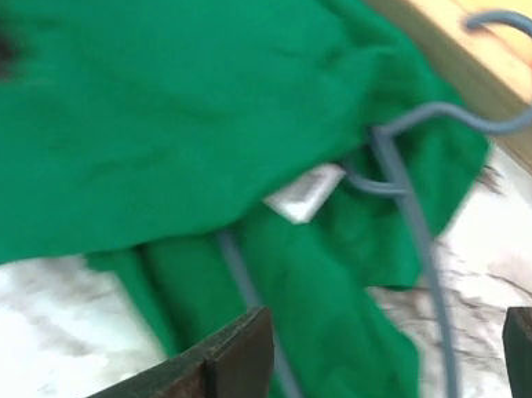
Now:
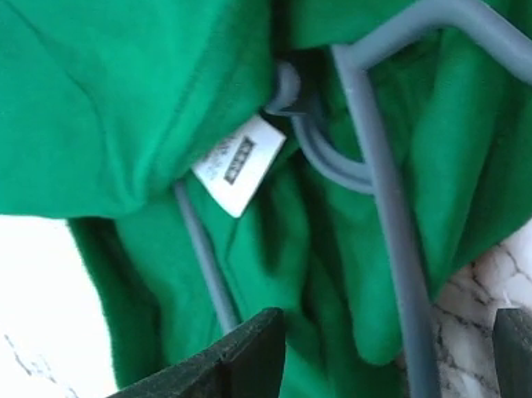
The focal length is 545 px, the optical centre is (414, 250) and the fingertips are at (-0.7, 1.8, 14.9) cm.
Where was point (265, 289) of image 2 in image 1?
[320, 267]
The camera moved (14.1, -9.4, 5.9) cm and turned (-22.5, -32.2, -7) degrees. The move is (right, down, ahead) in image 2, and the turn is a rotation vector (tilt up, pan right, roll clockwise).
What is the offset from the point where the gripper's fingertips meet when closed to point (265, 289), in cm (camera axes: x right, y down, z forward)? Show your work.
Same point in image 1: (320, 267)
Lens distortion: small
With the camera's turn undone = (320, 267) rotated by (22.5, 32.2, 7) degrees = (661, 39)
Shift in x = 661 − 265 = 396 px
Pixels from centre = 661 − 414 = 247 px
Depth = (focal length × move right − pixels from centre × move ahead) / shift = (545 × 14.1 − 247 × 5.9) / 396 = (7684.5 − 1457.3) / 396 = 6227.2 / 396 = 15.7 cm
Right of the camera = (x − centre x) × depth / focal length = (265 − 414) × 15.7 / 545 = -4.3 cm
Down from the camera = (y − centre y) × depth / focal length = (289 − 250) × 15.7 / 545 = 1.1 cm
From the fingertips = (right, down, depth) − fingertips = (-4.3, 1.1, 15.7) − (-0.7, 1.8, 14.9) = (-3.6, -0.7, 0.8) cm
Between the fingers? maybe
